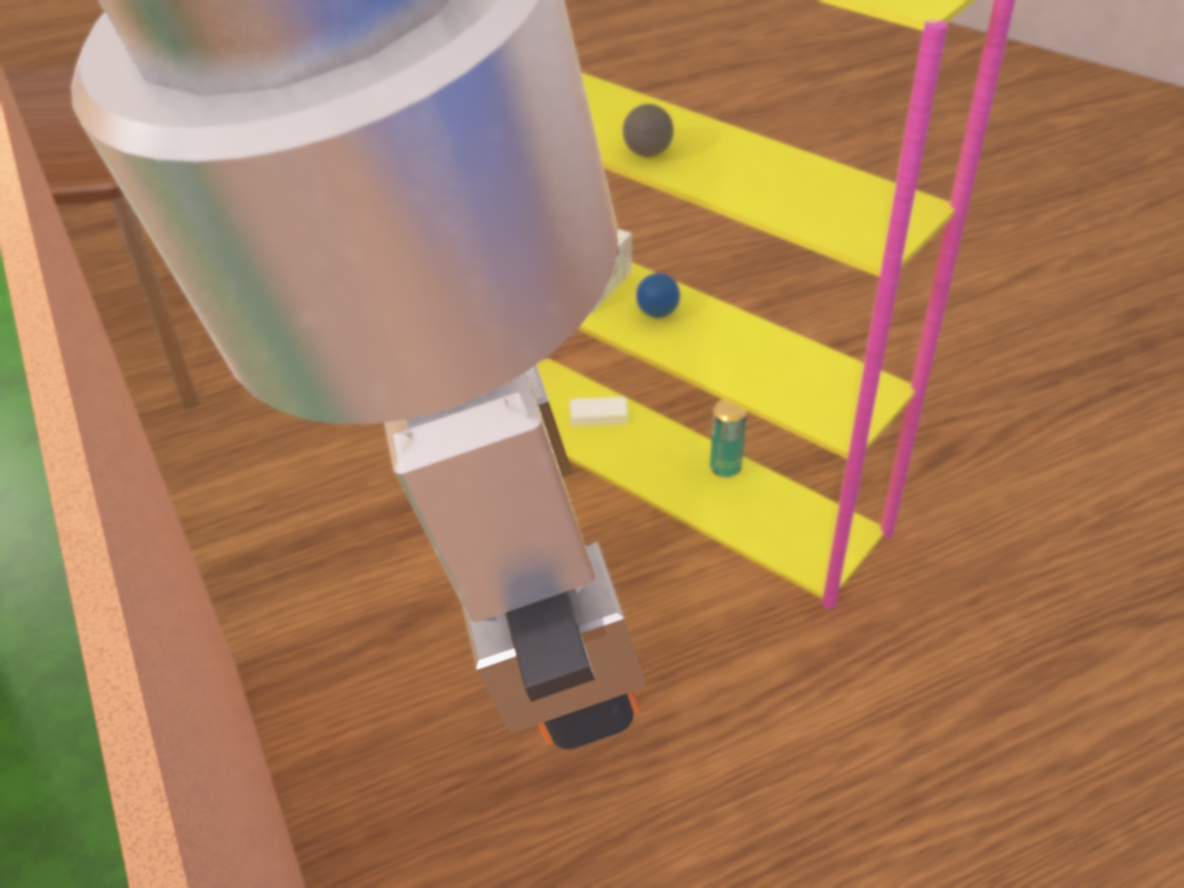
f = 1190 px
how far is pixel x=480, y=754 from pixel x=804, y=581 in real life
Roughly 0.55 meters
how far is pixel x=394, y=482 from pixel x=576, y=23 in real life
Roughly 1.75 meters
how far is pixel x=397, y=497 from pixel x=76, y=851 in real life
Roughly 1.32 meters
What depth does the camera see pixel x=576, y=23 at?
Roughly 3.20 meters
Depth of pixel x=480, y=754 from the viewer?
Roughly 1.59 meters
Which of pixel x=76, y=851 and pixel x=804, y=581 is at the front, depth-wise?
Pixel x=76, y=851
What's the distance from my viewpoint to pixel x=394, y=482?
Roughly 1.96 meters
